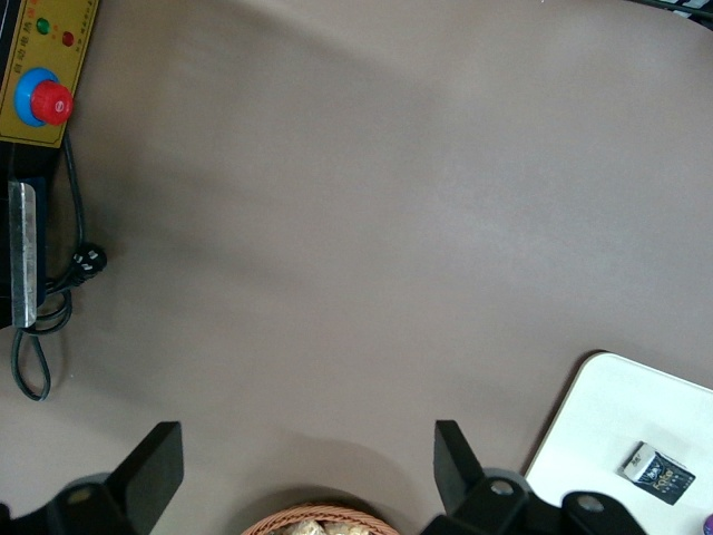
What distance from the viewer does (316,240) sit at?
1.700 feet

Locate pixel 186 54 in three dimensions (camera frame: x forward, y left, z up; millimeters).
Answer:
(488, 197, 249)

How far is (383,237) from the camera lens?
1.690 feet

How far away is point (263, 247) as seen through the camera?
0.522 m

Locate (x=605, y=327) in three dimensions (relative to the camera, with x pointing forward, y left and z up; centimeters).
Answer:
(52.2, -29.9, -6.5)

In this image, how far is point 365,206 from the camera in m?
0.510

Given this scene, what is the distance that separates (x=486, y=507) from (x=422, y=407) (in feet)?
1.574

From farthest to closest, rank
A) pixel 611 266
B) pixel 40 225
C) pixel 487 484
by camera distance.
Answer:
pixel 611 266 > pixel 40 225 > pixel 487 484

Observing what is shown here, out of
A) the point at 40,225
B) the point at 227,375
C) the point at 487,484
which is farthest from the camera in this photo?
the point at 227,375

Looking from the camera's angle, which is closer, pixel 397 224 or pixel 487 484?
pixel 487 484

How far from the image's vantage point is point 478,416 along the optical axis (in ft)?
1.801

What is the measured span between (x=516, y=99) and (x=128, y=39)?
44.4cm

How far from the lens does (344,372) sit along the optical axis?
0.546 m

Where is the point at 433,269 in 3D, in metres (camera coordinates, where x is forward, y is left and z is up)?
(0.519, -0.089, 0.005)

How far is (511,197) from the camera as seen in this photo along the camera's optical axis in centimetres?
50.1

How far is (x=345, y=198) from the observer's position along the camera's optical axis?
0.509 meters

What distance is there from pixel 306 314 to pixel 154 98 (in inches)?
12.14

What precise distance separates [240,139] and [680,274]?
1.789 feet

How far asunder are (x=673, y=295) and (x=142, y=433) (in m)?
0.697

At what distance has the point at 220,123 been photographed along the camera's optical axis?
0.499 meters

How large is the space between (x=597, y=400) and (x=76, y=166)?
0.697 meters

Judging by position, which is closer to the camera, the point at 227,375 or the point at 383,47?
the point at 383,47
